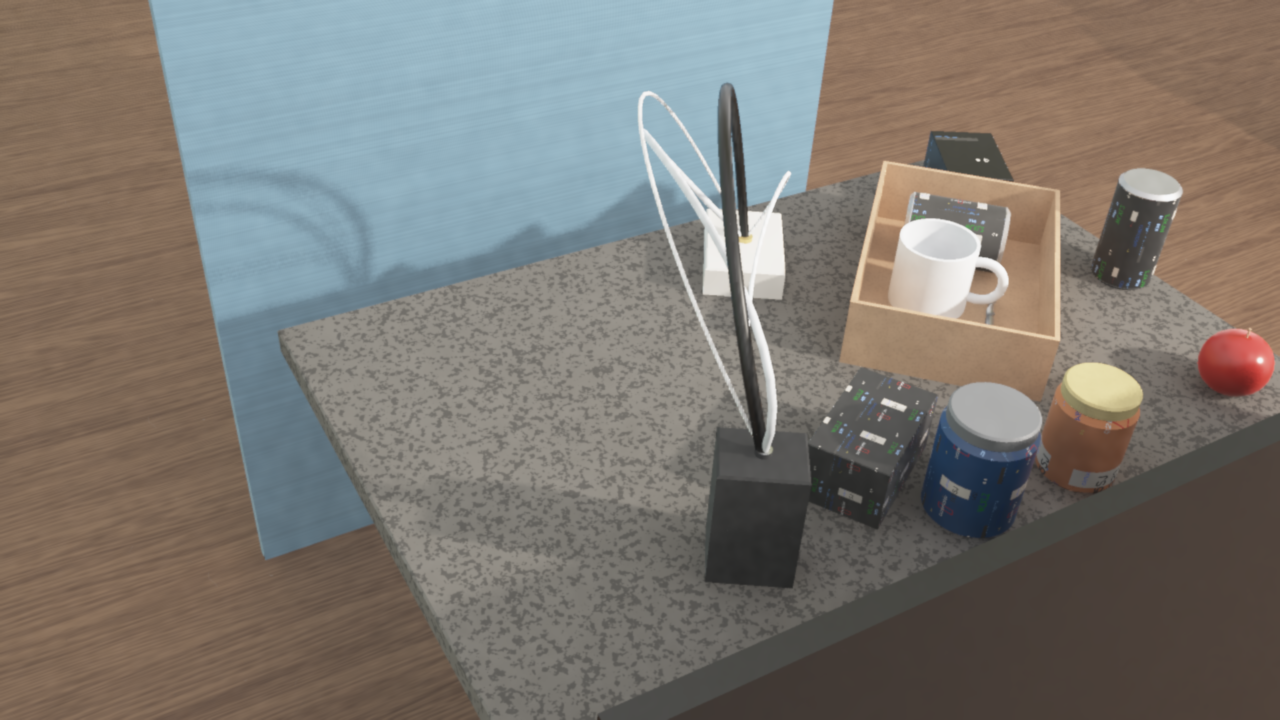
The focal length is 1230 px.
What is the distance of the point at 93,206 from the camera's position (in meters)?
2.619

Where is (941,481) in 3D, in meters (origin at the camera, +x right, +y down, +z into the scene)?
(0.255, 0.103, 1.044)

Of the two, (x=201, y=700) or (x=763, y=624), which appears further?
(x=201, y=700)

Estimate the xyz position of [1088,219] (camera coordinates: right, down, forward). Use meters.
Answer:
(1.007, -0.315, 2.767)

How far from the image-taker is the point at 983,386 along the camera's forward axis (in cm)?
104.5

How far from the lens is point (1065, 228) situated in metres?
1.481

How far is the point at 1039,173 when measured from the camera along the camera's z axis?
115.21 inches

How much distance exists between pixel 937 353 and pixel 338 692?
3.140ft

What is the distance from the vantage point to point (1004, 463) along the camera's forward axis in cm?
100.3

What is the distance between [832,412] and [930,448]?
0.127m

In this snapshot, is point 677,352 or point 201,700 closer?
point 677,352

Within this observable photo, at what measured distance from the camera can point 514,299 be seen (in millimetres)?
1312

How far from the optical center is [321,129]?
1.506 meters

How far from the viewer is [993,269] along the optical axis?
1281mm

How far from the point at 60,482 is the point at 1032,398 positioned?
151.9 centimetres

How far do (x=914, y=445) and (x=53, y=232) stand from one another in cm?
207.3

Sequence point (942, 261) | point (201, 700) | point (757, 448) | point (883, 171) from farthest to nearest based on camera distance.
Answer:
point (201, 700), point (883, 171), point (942, 261), point (757, 448)
